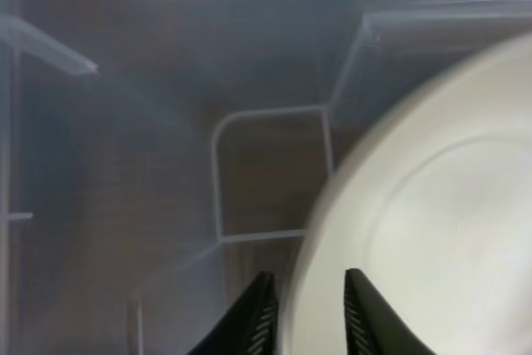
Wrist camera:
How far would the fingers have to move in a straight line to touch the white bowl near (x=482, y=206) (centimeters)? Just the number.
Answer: 11.1
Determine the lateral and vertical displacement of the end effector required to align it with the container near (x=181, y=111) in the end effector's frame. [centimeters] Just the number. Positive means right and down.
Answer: [-8.4, -0.9]
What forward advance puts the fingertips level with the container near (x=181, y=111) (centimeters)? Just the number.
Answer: 13.6
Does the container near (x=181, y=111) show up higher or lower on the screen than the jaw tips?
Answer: higher
